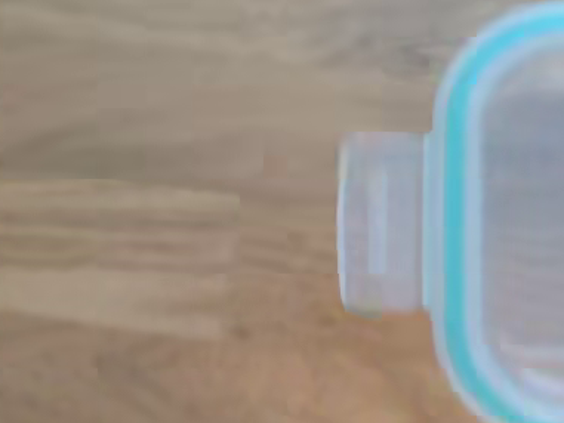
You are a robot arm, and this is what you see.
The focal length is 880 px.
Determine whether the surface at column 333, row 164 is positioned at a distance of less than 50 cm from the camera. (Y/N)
Y

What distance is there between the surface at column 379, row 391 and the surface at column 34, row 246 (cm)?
12.4 cm

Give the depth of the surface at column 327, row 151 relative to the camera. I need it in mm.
298 mm

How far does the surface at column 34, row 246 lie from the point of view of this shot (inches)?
11.8 in

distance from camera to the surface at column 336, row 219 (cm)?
29.8 cm

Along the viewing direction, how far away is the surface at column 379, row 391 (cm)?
29.6 cm

